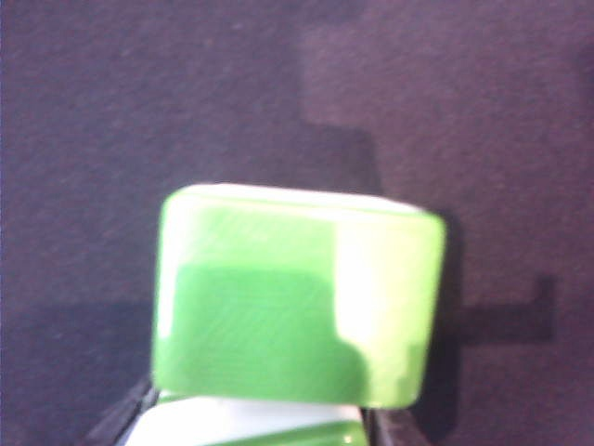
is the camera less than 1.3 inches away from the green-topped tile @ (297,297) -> No
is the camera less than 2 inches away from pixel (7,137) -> No
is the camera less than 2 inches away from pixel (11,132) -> No
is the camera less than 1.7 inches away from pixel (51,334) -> No
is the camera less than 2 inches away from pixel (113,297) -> No
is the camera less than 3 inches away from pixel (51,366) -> No
